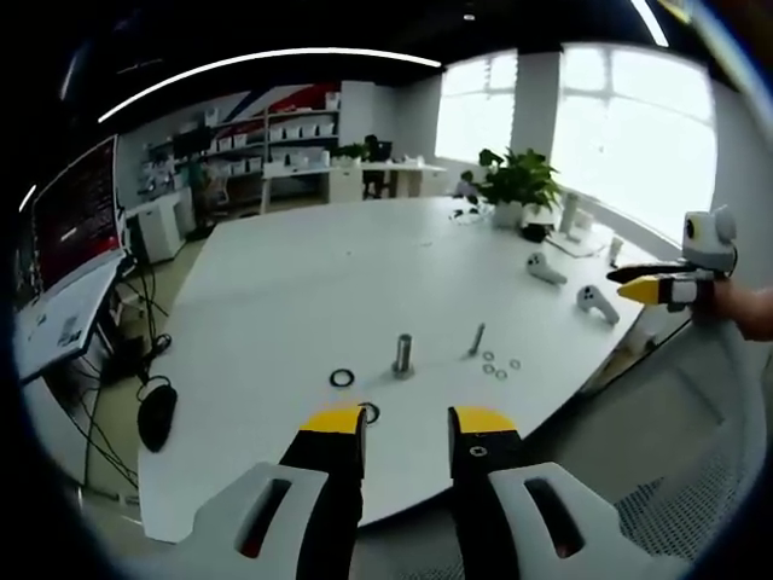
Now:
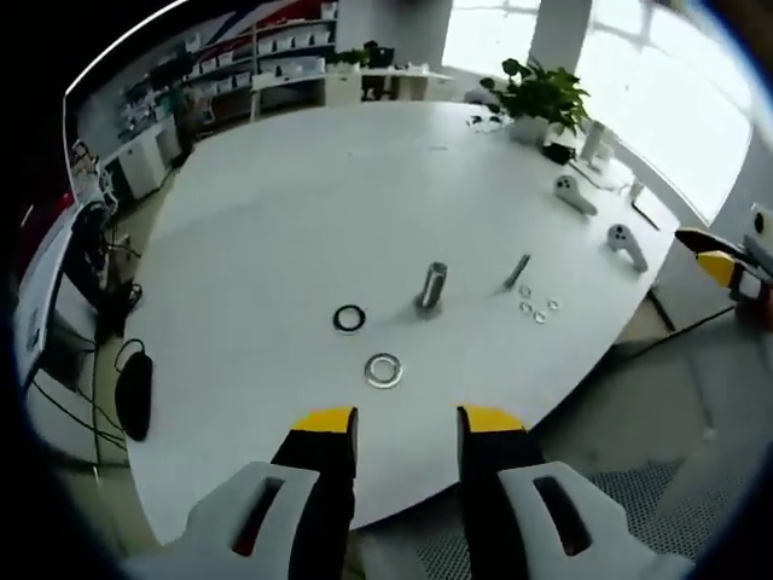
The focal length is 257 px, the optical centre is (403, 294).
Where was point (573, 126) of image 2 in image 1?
[547, 202]
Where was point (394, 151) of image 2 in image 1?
[385, 249]
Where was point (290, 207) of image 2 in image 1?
[299, 294]
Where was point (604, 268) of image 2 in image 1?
[575, 327]
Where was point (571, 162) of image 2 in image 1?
[548, 238]
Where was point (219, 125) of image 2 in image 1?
[233, 207]
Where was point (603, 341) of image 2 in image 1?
[566, 389]
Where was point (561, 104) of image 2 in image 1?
[533, 185]
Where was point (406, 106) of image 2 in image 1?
[401, 205]
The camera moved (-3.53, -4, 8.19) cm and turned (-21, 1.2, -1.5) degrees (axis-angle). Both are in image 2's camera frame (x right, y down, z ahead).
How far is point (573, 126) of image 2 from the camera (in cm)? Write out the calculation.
In image 1: (547, 202)
Lens distortion: too large to triangulate
Estimated depth ≈ 67.8 cm
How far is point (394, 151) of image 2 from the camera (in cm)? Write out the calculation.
In image 1: (385, 249)
Lens distortion: too large to triangulate
Estimated depth ≈ 53.6 cm
